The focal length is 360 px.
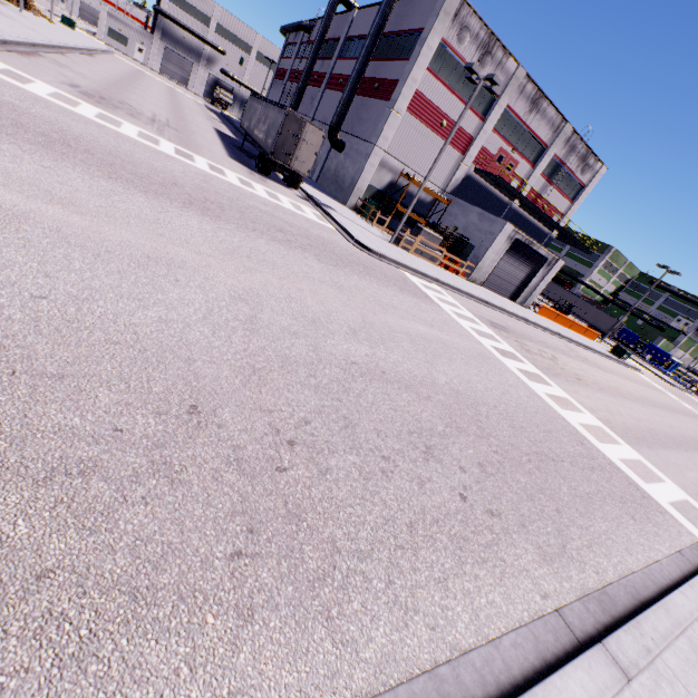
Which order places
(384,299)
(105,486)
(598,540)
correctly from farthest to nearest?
(384,299), (598,540), (105,486)

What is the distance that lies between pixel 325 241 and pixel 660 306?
307 ft

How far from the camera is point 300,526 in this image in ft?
11.4

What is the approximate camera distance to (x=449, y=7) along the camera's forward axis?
2355cm

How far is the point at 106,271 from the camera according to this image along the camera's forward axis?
17.9ft

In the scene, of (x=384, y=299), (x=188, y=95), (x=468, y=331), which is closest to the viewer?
(x=384, y=299)

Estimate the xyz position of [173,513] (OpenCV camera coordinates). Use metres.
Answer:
(-1.47, 1.38, 2.99)

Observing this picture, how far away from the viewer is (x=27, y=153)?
7651 mm

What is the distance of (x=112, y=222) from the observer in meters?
6.90

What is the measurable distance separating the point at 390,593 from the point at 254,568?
1333 mm

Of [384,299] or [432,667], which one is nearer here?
[432,667]

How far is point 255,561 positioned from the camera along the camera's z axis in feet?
9.81

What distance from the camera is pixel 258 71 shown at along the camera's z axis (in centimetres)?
7403

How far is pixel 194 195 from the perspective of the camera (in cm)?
1123

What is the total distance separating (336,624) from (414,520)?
5.45 ft

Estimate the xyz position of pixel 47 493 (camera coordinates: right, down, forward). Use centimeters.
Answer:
(-226, 108, 267)

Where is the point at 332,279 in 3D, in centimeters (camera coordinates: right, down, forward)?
(-50, -214, 1104)

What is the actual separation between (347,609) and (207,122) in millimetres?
41935

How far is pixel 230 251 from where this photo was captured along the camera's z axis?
871 centimetres

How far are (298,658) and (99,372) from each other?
328 centimetres

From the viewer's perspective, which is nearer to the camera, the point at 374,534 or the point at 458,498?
the point at 374,534

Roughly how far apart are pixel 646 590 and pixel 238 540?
6144mm

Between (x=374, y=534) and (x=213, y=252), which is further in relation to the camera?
(x=213, y=252)
